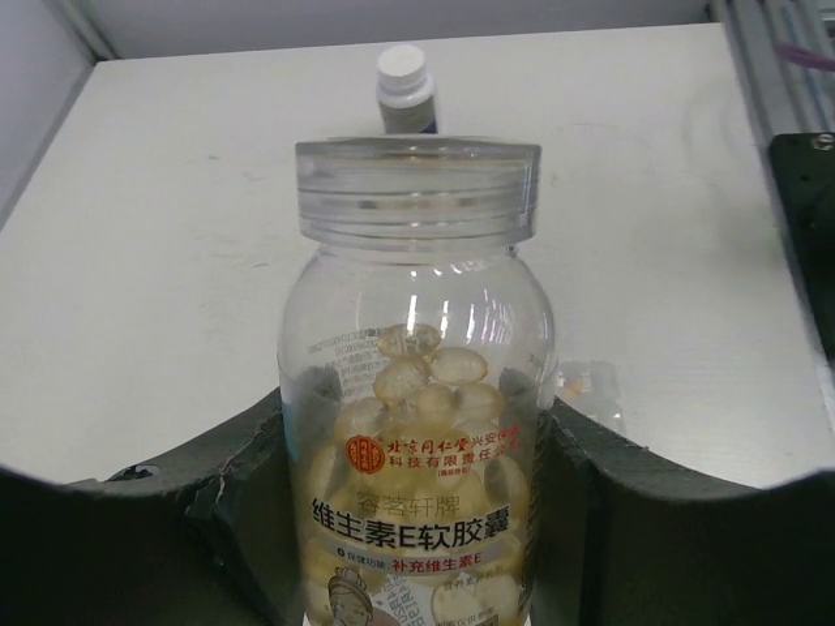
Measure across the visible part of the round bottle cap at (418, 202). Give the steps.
True size ≈ 1.5 cm
Edges: (418, 136), (418, 251)
Size in the image = 251 - 136 = 115 px
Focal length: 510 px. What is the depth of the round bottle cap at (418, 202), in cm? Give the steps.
Depth = focal length · true size / size in the image = 510 · 1.5 / 115 = 6.7 cm
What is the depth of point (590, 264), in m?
0.396
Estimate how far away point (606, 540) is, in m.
0.068
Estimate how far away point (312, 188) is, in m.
0.074
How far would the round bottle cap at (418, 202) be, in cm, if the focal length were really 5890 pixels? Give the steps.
Depth = focal length · true size / size in the image = 5890 · 1.5 / 115 = 76.8 cm
